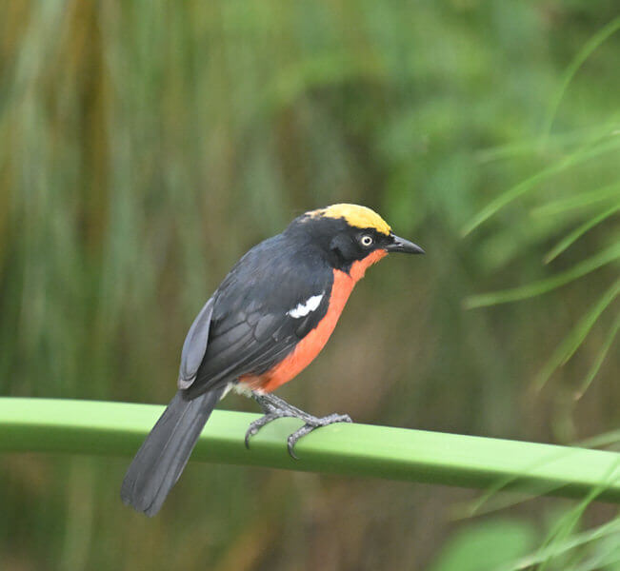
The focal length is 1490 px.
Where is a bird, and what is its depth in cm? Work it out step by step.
Location: (261, 335)
Edges: (127, 503), (367, 209)
Size in pixels = sqrt((367 - 127)**2 + (503 - 209)**2) = 380 px
Physical size ~ 17.0 cm
Depth = focal length * physical size / size in pixels = 1490 * 17.0 / 380 = 66.7 cm
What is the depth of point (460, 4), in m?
0.690
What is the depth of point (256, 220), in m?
0.683
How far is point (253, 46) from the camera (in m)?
0.650
